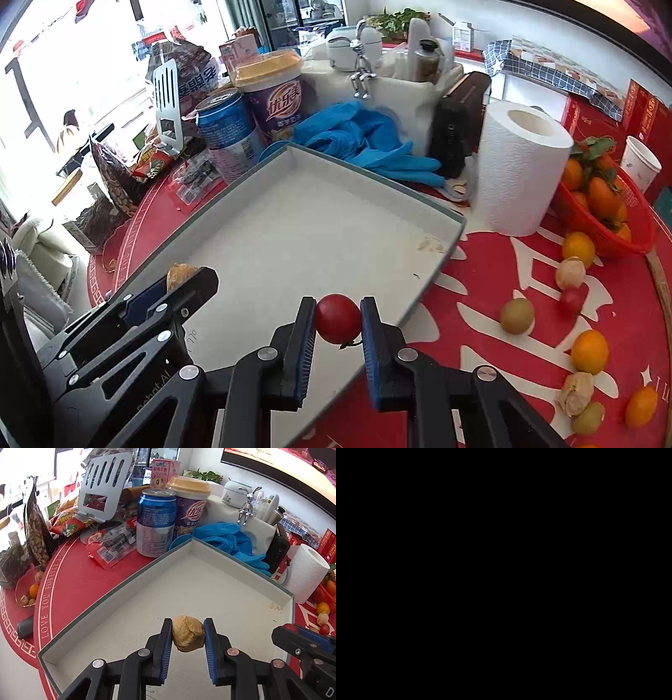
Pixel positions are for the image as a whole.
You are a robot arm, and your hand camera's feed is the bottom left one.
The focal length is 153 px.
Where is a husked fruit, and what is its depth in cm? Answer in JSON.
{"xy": [188, 634], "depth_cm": 10.2}
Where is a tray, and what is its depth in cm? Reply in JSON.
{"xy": [141, 574], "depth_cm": 18.6}
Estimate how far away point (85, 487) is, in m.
0.231
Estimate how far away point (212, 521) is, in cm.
28.8
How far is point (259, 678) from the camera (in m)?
0.063
